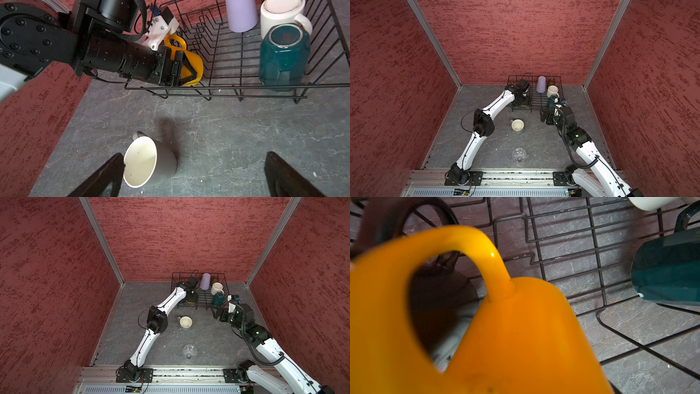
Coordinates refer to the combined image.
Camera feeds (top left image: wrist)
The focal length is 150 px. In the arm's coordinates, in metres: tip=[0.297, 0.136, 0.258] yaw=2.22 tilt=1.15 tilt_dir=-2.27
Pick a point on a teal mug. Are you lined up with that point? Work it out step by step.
Teal mug: at (282, 55)
Where the gripper would land if it went straight down: (247, 180)
Error right in the picture: about 0.106 m
Error up in the picture: about 0.147 m
Picture right, in the arm's axes = (cos(yaw), sin(yaw)) = (cos(2.22), sin(2.22)) = (-0.605, 0.797)
Picture up, in the arm's axes = (-sin(yaw), cos(yaw)) = (-0.797, -0.605)
Move = error right * picture right + error up * picture up = 0.106 * (-0.605, 0.797) + 0.147 * (-0.797, -0.605) = (-0.181, -0.004) m
Goal = tip + move = (0.297, 0.136) + (-0.181, -0.004) = (0.116, 0.132) m
Distance to move = sqrt((-0.181)^2 + (-0.004)^2) = 0.181 m
Lined up (within 0.02 m)? 0.181 >= 0.02, so no
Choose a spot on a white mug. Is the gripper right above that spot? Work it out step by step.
White mug: at (280, 11)
Where the gripper would land if it went straight down: (247, 180)
Error right in the picture: about 0.142 m
Error up in the picture: about 0.265 m
Picture right, in the arm's axes = (cos(yaw), sin(yaw)) = (cos(2.22), sin(2.22)) = (-0.605, 0.797)
Picture up, in the arm's axes = (-sin(yaw), cos(yaw)) = (-0.797, -0.605)
Move = error right * picture right + error up * picture up = 0.142 * (-0.605, 0.797) + 0.265 * (-0.797, -0.605) = (-0.297, -0.047) m
Goal = tip + move = (0.297, 0.136) + (-0.297, -0.047) = (0.000, 0.089) m
Distance to move = sqrt((-0.297)^2 + (-0.047)^2) = 0.301 m
Lined up (within 0.02 m)? 0.301 >= 0.02, so no
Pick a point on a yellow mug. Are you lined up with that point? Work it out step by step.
Yellow mug: at (194, 60)
Where the gripper would land if it went straight down: (247, 180)
Error right in the picture: about -0.054 m
Error up in the picture: about 0.215 m
Picture right, in the arm's axes = (cos(yaw), sin(yaw)) = (cos(2.22), sin(2.22)) = (-0.605, 0.797)
Picture up, in the arm's axes = (-sin(yaw), cos(yaw)) = (-0.797, -0.605)
Move = error right * picture right + error up * picture up = -0.054 * (-0.605, 0.797) + 0.215 * (-0.797, -0.605) = (-0.139, -0.173) m
Goal = tip + move = (0.297, 0.136) + (-0.139, -0.173) = (0.158, -0.037) m
Distance to move = sqrt((-0.139)^2 + (-0.173)^2) = 0.222 m
Lined up (within 0.02 m)? 0.222 >= 0.02, so no
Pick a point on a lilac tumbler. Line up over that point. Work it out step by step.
Lilac tumbler: at (239, 0)
Where the gripper would land if it went straight down: (247, 180)
Error right in the picture: about 0.077 m (measured in the arm's xy plane; from this camera angle, the point appears left of the landing spot)
Error up in the picture: about 0.342 m
Picture right, in the arm's axes = (cos(yaw), sin(yaw)) = (cos(2.22), sin(2.22)) = (-0.605, 0.797)
Picture up, in the arm's axes = (-sin(yaw), cos(yaw)) = (-0.797, -0.605)
Move = error right * picture right + error up * picture up = 0.077 * (-0.605, 0.797) + 0.342 * (-0.797, -0.605) = (-0.319, -0.146) m
Goal = tip + move = (0.297, 0.136) + (-0.319, -0.146) = (-0.022, -0.010) m
Distance to move = sqrt((-0.319)^2 + (-0.146)^2) = 0.351 m
Lined up before the move (within 0.02 m)? 0.351 >= 0.02, so no
